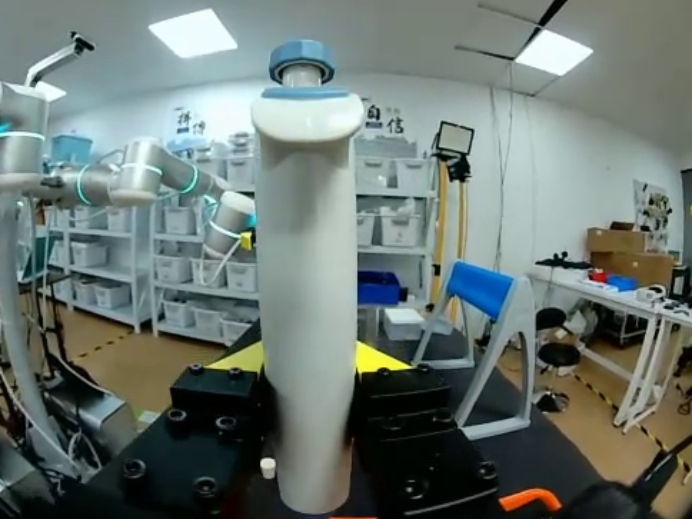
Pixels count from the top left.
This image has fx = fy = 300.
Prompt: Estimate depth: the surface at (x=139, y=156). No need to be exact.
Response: 61 centimetres.

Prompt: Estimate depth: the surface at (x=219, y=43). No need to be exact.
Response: 188 centimetres.

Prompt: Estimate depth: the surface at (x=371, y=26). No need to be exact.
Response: 181 centimetres.

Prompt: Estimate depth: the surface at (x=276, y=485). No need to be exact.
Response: 31 centimetres.

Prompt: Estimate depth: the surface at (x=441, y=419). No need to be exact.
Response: 8 centimetres.

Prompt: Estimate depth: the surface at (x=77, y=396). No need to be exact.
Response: 76 centimetres.

